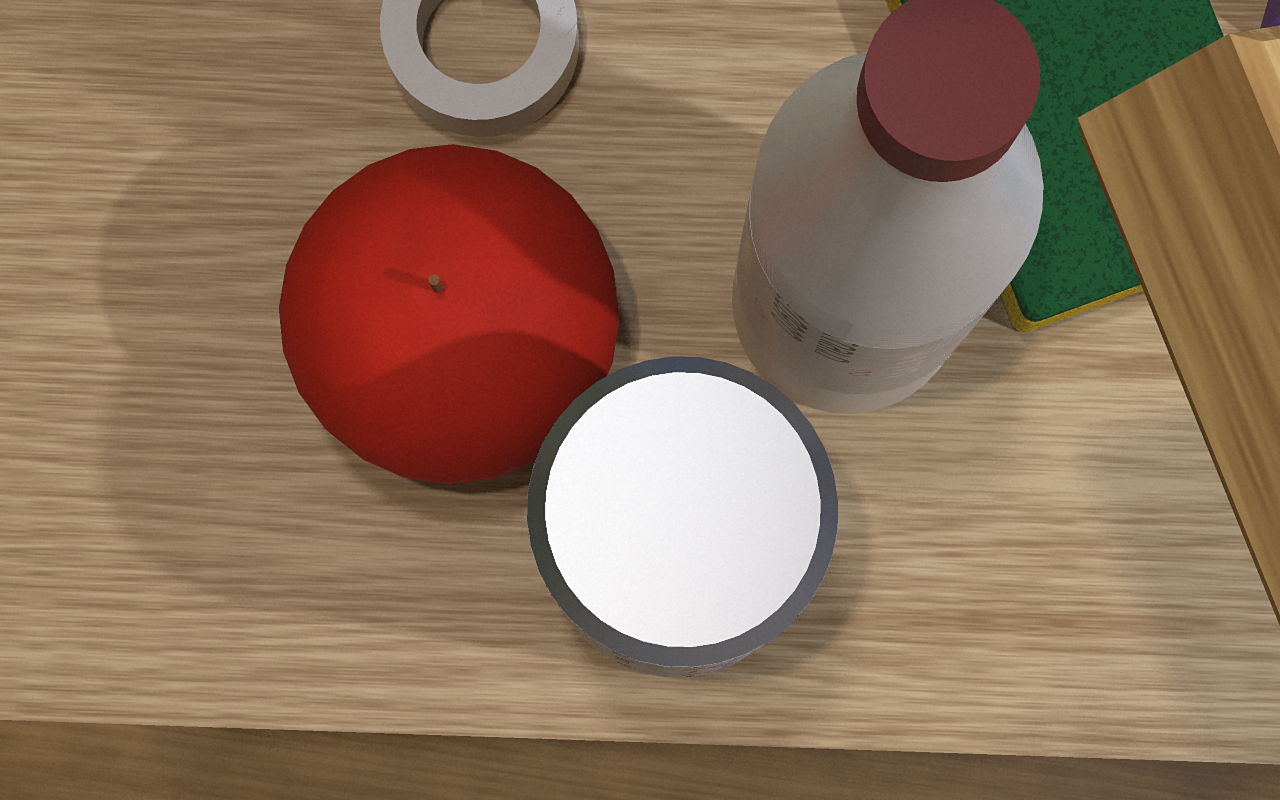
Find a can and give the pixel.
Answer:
[682, 514]

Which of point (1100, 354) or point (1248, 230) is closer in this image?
point (1248, 230)

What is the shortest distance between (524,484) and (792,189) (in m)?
0.17

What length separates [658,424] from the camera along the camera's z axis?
537 millimetres

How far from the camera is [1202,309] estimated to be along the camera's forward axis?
0.26 metres

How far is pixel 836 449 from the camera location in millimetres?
659

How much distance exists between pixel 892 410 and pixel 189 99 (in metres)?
0.20

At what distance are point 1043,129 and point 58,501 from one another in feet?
0.89

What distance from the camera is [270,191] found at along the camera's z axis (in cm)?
66.8

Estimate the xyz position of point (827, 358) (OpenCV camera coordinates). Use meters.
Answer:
(0.042, -0.009, 0.576)

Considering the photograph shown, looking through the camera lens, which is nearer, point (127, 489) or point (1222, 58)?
point (1222, 58)

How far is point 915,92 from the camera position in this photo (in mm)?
435

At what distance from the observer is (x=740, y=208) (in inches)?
26.28

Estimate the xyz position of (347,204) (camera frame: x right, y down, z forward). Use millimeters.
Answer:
(-69, -46, 602)

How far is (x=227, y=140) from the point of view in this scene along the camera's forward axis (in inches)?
26.38

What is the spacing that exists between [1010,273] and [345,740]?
0.93 metres

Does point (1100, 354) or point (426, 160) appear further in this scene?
point (1100, 354)

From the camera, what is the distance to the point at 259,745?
139.8cm
